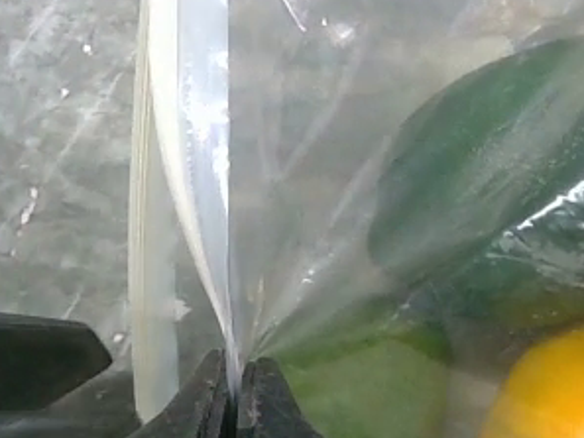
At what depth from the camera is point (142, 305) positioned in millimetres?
223

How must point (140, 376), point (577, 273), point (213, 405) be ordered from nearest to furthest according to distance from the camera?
point (213, 405) → point (577, 273) → point (140, 376)

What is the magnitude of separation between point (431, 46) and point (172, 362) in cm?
12.1

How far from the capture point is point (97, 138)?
22.9 centimetres

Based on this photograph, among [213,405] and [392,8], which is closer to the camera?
[213,405]

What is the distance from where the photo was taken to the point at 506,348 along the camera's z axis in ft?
0.616

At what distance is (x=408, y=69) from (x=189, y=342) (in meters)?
0.104

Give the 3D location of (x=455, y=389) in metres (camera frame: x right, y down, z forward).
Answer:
(0.041, 0.043, 0.193)

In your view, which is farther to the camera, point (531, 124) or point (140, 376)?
point (140, 376)

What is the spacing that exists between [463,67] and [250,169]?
0.071 metres

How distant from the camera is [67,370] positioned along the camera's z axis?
0.190 m

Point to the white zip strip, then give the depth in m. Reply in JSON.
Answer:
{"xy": [160, 109], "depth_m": 0.228}

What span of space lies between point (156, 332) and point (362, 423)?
0.227ft

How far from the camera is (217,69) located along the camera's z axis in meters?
0.231

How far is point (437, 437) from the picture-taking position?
0.189 meters

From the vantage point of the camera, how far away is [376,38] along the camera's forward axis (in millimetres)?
236

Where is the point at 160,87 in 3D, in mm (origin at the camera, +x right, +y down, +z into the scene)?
(-39, -38, 229)

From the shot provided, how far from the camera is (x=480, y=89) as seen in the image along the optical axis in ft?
0.627
